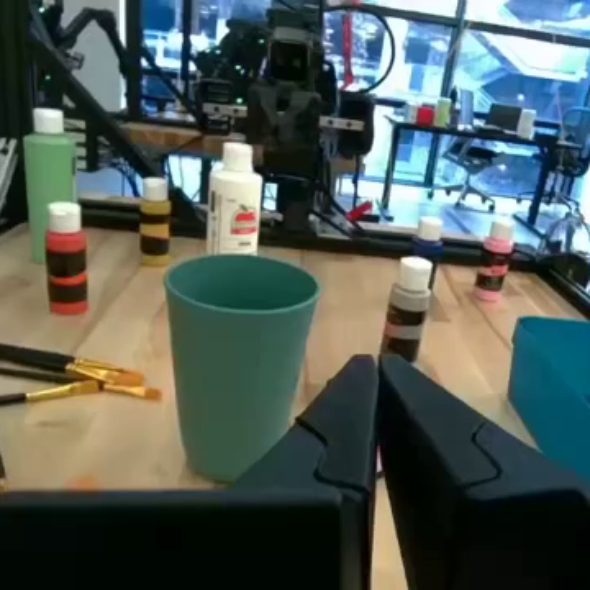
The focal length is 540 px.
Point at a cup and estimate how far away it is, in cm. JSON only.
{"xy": [243, 297], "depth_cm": 32.2}
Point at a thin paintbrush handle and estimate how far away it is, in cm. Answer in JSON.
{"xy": [31, 358], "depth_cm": 40.6}
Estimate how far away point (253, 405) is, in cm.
28.9
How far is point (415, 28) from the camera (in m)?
4.282
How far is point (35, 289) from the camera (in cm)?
52.6
